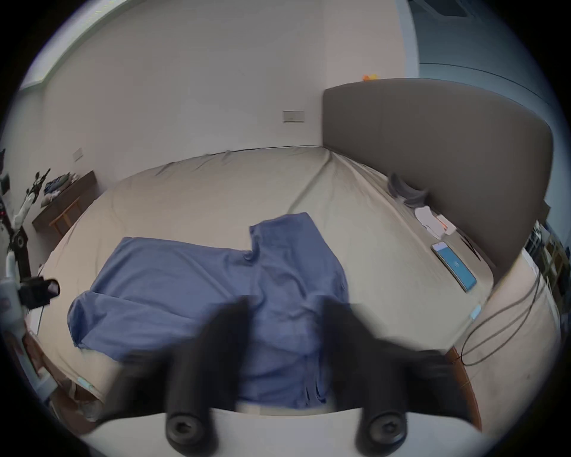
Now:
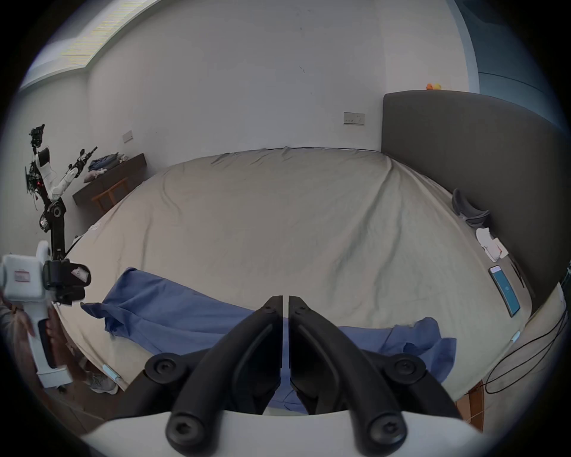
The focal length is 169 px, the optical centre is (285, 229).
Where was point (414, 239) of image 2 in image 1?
[341, 225]
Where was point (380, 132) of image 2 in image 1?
[321, 127]
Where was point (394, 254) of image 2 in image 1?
[316, 242]
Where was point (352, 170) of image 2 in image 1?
[287, 167]
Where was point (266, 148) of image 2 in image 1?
[209, 153]
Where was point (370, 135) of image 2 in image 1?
[311, 131]
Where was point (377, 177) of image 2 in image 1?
[311, 171]
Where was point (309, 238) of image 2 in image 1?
[234, 237]
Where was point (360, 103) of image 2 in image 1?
[299, 101]
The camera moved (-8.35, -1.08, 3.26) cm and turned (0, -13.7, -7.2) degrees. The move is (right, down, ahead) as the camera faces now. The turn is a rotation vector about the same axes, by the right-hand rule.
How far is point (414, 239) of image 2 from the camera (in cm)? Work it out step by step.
Same point in image 1: (341, 225)
Lens distortion: too large to triangulate
Estimated depth ≈ 34.8 cm
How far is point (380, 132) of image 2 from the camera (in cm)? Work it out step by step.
Same point in image 1: (321, 127)
Lens distortion: too large to triangulate
Estimated depth ≈ 112.4 cm
